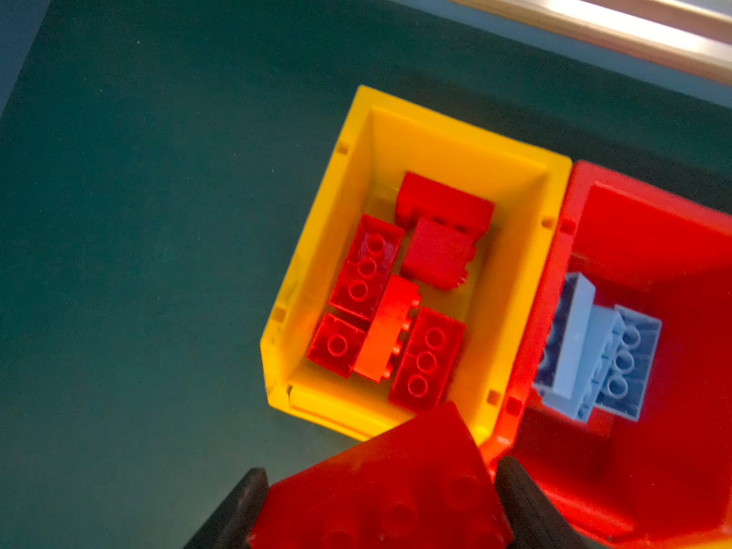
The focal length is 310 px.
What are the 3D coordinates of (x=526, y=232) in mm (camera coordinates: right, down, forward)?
(89, -21, 167)

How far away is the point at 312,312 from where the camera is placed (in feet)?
0.638

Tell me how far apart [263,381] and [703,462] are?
0.887 feet

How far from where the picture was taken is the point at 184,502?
0.223 metres

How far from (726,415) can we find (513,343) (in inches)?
4.92

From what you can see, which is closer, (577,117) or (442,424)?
(442,424)

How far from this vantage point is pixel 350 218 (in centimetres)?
21.4

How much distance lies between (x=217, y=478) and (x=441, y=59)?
0.356 meters

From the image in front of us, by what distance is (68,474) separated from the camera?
23.0 centimetres

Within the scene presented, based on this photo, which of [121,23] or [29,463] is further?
[121,23]

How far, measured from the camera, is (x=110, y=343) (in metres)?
0.243

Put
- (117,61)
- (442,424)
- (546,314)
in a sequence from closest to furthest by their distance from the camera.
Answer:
(442,424) < (546,314) < (117,61)

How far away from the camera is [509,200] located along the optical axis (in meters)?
0.195

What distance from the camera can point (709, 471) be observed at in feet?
0.493

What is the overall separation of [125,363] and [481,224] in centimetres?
28.1

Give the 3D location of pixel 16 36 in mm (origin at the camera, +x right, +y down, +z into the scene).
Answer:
(-304, -194, 287)

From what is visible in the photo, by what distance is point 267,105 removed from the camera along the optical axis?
0.871 ft

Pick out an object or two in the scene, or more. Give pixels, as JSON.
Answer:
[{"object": "held red brick", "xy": [395, 508]}]
